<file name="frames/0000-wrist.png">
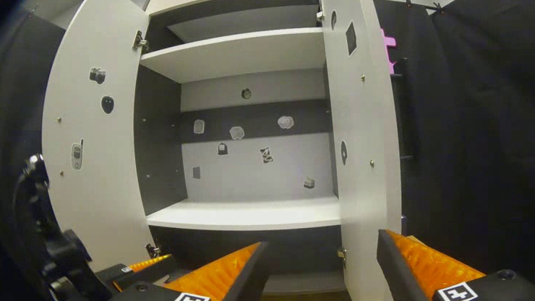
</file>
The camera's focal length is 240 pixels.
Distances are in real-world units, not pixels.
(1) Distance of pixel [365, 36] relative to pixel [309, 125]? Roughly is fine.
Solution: 0.58 metres
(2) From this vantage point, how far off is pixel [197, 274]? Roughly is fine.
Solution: 0.10 metres
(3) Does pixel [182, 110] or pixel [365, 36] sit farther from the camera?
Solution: Pixel [182, 110]
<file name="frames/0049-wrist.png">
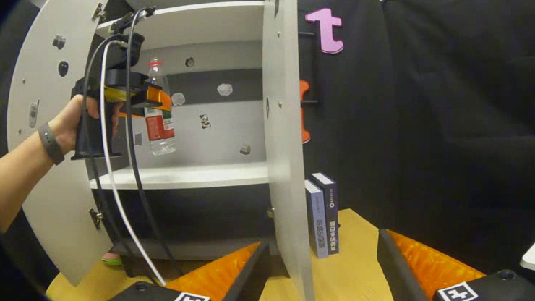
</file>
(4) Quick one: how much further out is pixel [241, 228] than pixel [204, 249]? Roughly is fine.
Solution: 0.11 metres
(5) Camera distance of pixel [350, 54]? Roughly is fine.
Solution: 0.98 metres
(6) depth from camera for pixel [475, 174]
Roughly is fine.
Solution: 0.67 metres
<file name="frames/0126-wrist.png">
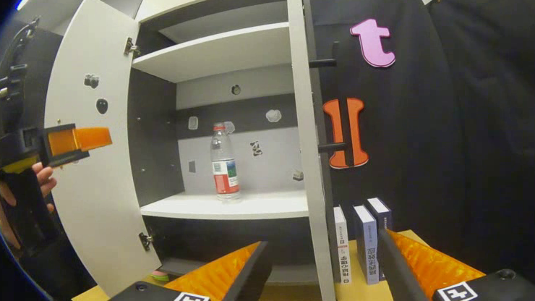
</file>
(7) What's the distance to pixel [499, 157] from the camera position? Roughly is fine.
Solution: 0.59 metres
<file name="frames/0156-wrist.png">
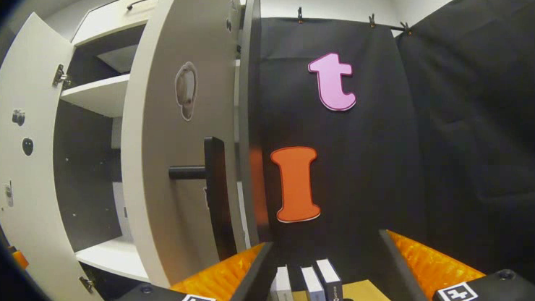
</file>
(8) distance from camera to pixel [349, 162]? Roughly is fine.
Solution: 0.84 metres
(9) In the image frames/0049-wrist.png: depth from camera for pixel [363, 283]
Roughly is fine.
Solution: 0.49 metres
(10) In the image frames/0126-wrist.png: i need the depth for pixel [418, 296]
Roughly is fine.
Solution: 0.06 metres
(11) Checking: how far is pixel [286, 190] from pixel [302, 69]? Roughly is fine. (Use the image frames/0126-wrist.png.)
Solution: 0.59 metres
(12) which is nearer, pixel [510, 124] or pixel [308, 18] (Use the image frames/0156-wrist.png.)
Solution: Pixel [510, 124]
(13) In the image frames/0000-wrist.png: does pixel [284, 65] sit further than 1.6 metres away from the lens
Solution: No
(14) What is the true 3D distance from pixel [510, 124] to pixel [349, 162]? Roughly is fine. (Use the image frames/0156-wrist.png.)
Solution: 0.64 metres
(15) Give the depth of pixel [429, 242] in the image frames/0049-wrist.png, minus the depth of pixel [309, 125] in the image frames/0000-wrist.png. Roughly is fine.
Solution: 0.12 metres
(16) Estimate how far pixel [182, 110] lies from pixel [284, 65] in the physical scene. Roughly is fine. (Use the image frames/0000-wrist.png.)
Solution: 0.42 metres
